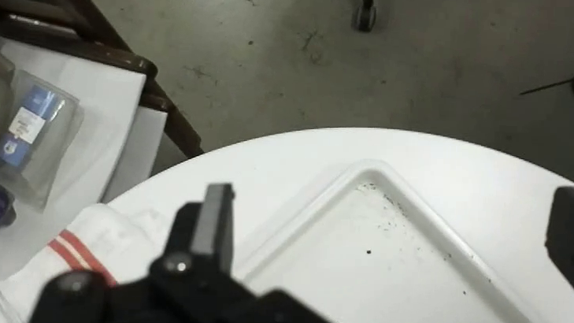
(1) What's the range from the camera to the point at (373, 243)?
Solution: The distance between the lens and the point at (373, 243) is 61.0 cm.
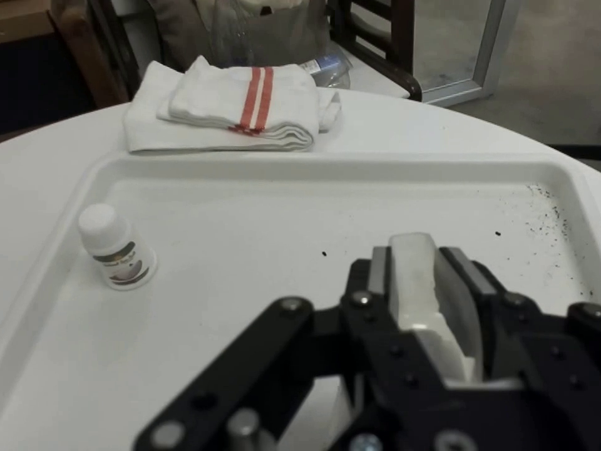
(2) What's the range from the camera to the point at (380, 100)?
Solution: The distance between the lens and the point at (380, 100) is 53.6 cm.
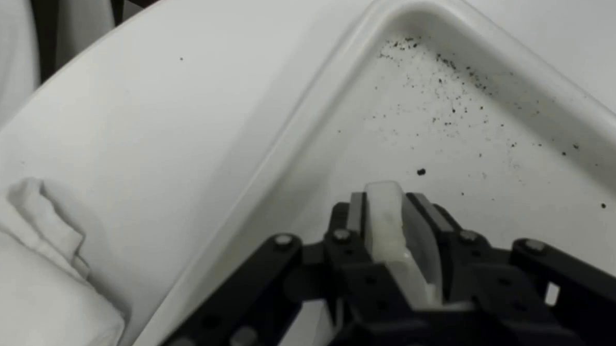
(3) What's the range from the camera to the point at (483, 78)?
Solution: The distance between the lens and the point at (483, 78) is 20.1 cm.
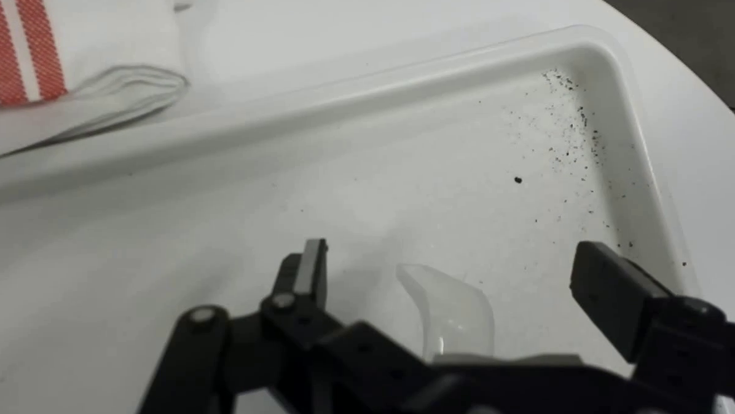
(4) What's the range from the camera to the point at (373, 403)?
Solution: The distance between the lens and the point at (373, 403) is 8.3 cm.
